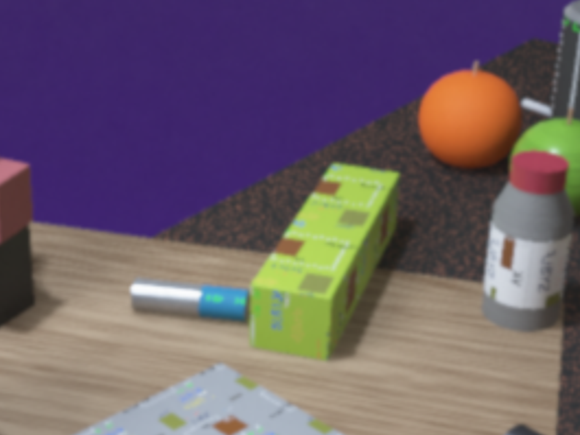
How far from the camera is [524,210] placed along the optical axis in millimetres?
676

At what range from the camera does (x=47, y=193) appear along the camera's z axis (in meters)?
2.824

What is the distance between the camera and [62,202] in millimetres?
2785

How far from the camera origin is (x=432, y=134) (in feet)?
2.905

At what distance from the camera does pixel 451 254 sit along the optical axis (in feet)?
2.577

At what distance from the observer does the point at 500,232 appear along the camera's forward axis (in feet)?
2.258
